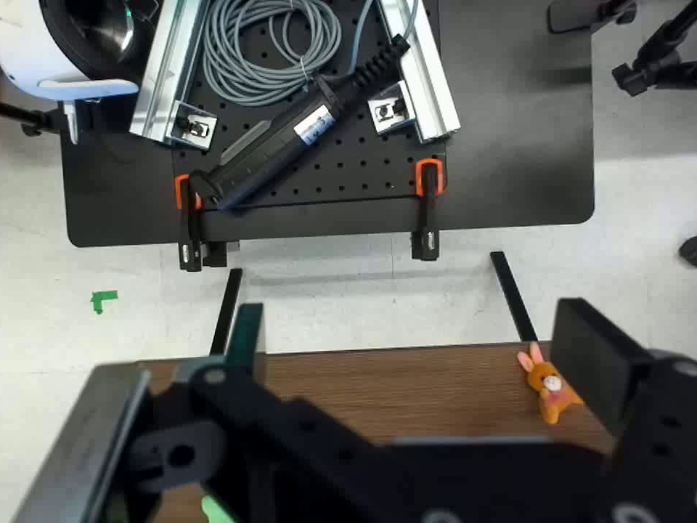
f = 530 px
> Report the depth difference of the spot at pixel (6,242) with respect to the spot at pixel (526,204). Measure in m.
0.781
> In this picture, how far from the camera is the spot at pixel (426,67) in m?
0.604
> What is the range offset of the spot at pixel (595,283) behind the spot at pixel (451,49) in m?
0.773
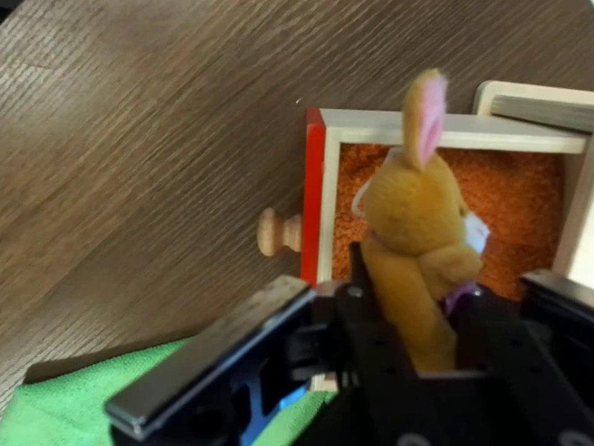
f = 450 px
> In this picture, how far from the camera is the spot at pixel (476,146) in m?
0.166
